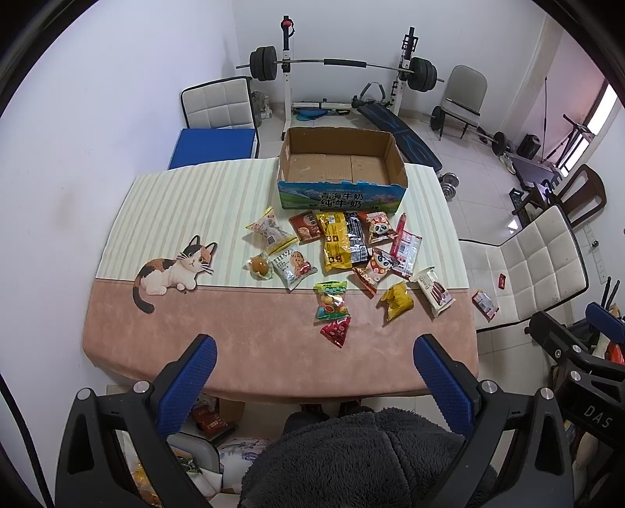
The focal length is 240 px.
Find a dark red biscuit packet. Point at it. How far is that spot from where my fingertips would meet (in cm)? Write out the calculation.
Where the fingertips would meet: at (313, 326), depth: about 13.1 cm
Dark red biscuit packet: at (335, 330), depth: about 43.6 cm
Forward = object depth - fingertip depth = 43.6 - 13.1 = 30.5 cm
Right of the fingertips: about 3.9 cm
Down from the fingertips: about 9.0 cm
Straight-line distance = sqrt(forward^2 + right^2 + down^2) = sqrt(30.5^2 + 3.9^2 + 9.0^2) = 32.0 cm
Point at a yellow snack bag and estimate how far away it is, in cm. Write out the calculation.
Pixel: (337, 251)
Edges: (324, 242), (348, 238)
Span in pixels = sqrt((348 - 324)^2 + (242 - 238)^2) = 24 px
Physical span: about 5.2 cm
Depth = focal length * physical span / span in pixels = 240 * 5.2 / 24 = 52.0 cm
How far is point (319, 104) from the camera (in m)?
1.73
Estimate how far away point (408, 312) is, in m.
0.47
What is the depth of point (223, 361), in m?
0.43
